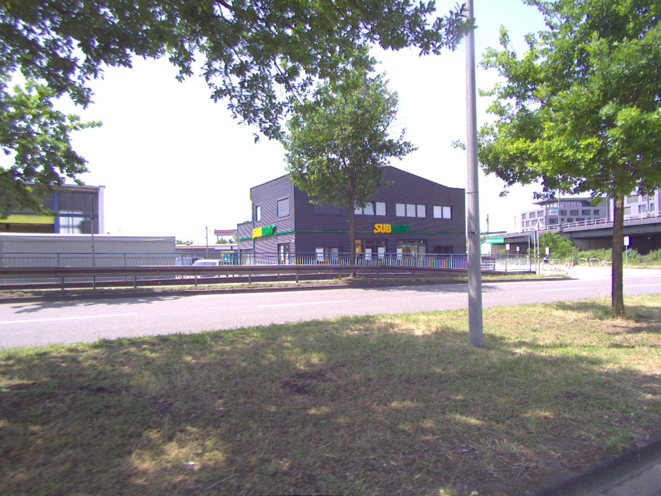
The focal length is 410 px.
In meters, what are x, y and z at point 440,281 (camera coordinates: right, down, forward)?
(4.78, 1.41, 18.02)

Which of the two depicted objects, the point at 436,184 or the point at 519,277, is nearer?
the point at 519,277

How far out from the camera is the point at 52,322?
737cm

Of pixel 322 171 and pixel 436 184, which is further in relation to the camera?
pixel 436 184

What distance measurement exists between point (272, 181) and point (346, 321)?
24.4 metres

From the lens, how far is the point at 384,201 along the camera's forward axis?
1294 inches

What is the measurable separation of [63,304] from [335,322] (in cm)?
694

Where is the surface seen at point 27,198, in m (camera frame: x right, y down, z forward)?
(-9.41, -1.49, 12.15)

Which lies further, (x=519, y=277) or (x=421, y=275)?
(x=519, y=277)

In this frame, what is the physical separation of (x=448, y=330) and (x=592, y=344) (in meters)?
1.98

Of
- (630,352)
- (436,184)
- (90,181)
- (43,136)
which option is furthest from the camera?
(436,184)

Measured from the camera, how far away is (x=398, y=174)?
111ft

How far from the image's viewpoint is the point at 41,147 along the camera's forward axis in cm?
1080

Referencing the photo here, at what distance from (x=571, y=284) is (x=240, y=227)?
2580cm

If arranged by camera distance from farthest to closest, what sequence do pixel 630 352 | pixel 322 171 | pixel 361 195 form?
1. pixel 361 195
2. pixel 322 171
3. pixel 630 352

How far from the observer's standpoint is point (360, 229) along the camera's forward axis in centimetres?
3159

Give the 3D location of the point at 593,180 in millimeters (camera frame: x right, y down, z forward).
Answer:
(6210, -1535, 10005)

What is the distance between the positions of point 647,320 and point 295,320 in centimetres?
687

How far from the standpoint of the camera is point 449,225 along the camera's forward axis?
37.2 m

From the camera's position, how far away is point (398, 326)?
6.89 meters

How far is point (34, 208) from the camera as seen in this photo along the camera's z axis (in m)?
12.4

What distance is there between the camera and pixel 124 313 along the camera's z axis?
331 inches

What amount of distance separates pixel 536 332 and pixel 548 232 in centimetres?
7464
